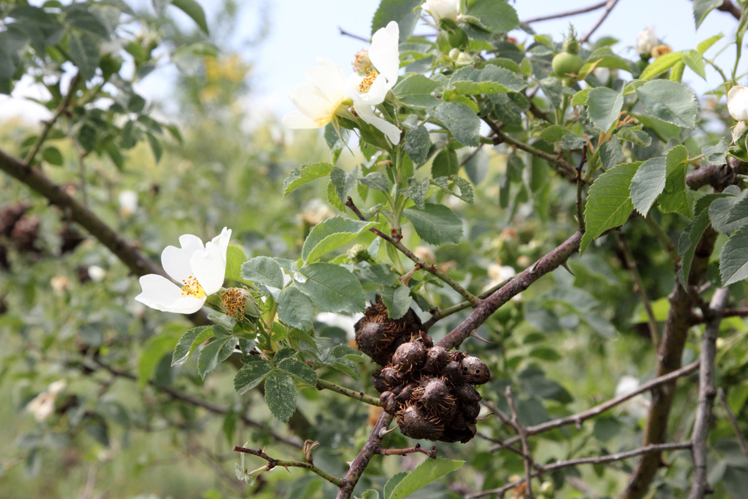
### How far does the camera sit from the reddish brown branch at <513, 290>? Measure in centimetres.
38.1 centimetres.

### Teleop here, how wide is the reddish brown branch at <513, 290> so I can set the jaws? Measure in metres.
0.007 metres.

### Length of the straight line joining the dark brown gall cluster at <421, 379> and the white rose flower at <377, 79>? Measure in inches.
5.2 inches.

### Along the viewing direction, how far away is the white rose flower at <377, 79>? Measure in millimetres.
358 millimetres.

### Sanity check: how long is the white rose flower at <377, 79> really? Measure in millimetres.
48 millimetres.

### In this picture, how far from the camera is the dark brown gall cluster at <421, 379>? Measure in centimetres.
34.3 centimetres.

